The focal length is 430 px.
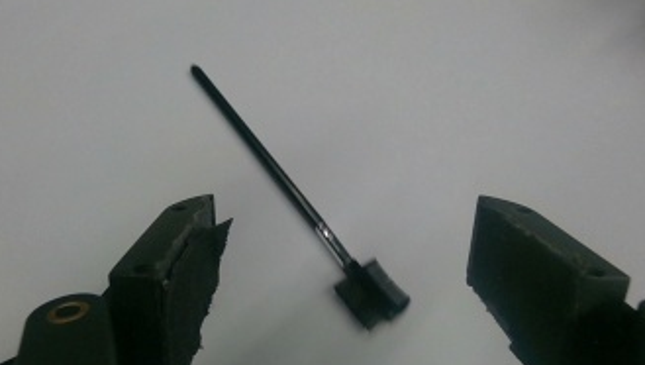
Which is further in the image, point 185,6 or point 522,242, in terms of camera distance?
point 185,6

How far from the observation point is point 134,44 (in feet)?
0.788

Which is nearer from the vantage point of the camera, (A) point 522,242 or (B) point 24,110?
(A) point 522,242

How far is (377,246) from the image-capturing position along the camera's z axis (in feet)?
0.627

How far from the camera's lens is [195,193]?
19.3cm

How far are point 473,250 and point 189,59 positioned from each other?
0.195m

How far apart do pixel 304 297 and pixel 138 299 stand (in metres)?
0.112

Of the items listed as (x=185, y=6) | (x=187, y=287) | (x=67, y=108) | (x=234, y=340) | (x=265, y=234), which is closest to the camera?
(x=187, y=287)

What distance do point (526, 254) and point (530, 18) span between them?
0.273 m

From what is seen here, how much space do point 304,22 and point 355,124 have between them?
85 millimetres

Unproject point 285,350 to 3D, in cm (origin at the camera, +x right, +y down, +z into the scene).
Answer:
(-1.5, 6.5, 16.2)

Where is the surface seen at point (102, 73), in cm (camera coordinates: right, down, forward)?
(-11.8, -5.8, 22.5)

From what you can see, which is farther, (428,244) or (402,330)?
(428,244)

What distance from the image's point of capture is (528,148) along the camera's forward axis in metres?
0.235

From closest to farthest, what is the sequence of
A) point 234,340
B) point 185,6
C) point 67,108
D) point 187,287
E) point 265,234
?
point 187,287 → point 234,340 → point 265,234 → point 67,108 → point 185,6

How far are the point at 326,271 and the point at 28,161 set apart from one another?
145 mm

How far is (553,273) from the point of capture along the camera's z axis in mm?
75

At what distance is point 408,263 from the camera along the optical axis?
18.9cm

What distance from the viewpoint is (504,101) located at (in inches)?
9.94

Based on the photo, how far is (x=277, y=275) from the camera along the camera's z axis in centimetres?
17.7

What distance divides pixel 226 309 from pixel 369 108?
131 millimetres

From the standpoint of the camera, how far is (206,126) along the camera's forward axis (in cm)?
21.5

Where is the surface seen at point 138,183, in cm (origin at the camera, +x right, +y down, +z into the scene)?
(-8.5, 0.1, 19.2)
